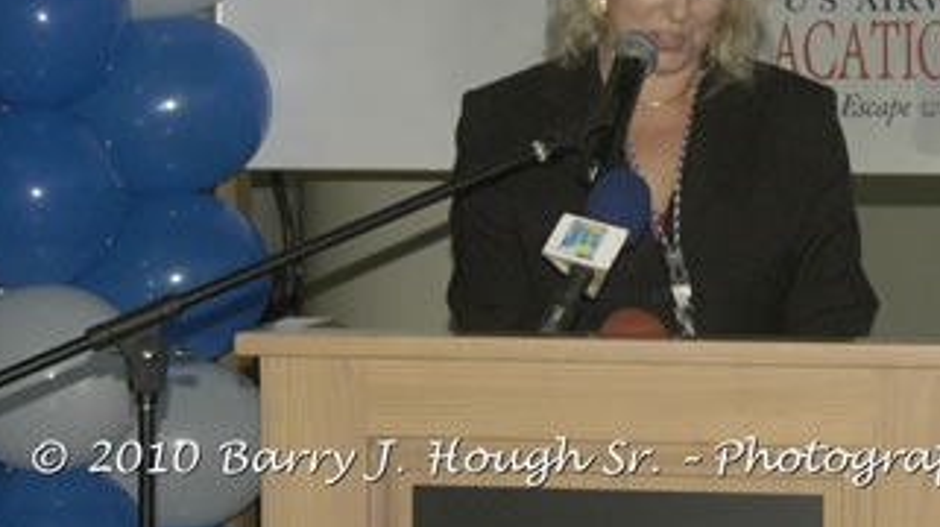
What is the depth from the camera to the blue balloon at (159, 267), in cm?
405.5
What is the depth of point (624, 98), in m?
2.682
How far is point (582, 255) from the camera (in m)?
2.592
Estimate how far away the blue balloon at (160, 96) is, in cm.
406.6
